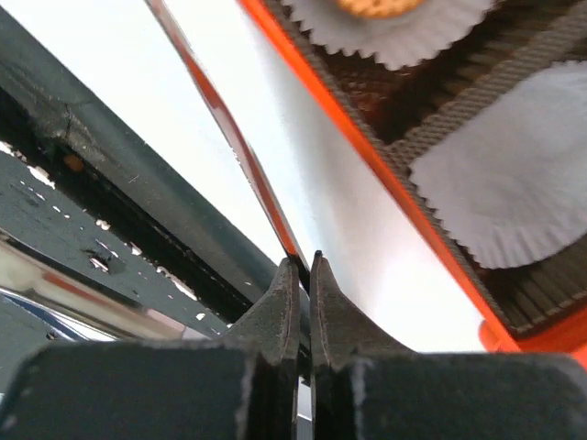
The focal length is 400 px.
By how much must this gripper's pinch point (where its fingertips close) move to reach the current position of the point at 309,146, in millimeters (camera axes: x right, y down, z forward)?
(2, -48, 17)

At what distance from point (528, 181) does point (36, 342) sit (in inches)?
9.69

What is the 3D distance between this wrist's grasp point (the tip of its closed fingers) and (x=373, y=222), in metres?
0.051

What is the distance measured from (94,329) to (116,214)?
64mm

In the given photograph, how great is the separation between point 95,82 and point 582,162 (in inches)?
7.76

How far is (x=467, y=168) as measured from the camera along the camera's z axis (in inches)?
6.55

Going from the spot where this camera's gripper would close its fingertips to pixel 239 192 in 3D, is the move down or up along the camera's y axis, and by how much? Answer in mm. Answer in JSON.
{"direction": "up", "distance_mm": 29}

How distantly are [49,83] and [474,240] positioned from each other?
0.191 metres

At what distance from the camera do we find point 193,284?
197 millimetres

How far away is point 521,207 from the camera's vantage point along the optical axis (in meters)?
0.175

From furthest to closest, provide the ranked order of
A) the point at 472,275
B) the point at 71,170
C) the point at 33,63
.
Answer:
the point at 71,170
the point at 33,63
the point at 472,275

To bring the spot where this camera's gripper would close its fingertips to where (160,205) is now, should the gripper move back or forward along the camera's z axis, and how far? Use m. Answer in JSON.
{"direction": "forward", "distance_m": 0.034}

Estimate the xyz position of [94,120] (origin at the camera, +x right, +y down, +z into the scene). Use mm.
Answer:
(-81, -41, 165)

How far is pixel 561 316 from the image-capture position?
0.158 meters

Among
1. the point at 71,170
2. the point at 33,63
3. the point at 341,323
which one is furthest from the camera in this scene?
the point at 71,170

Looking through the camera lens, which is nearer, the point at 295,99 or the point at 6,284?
the point at 295,99

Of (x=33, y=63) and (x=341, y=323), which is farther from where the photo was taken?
(x=33, y=63)

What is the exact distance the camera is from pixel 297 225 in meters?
0.184

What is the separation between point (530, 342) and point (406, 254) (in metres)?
0.065

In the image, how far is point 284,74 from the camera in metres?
0.153

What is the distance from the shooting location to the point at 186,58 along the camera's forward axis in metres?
0.149

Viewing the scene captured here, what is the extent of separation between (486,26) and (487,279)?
0.110 metres

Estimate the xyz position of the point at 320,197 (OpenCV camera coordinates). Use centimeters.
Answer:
(1.2, -1.0, 17.8)

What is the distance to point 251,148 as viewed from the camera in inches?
6.55

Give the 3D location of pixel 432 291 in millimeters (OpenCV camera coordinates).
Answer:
(74, 38, 206)

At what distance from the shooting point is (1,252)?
180 millimetres

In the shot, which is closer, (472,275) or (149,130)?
(472,275)
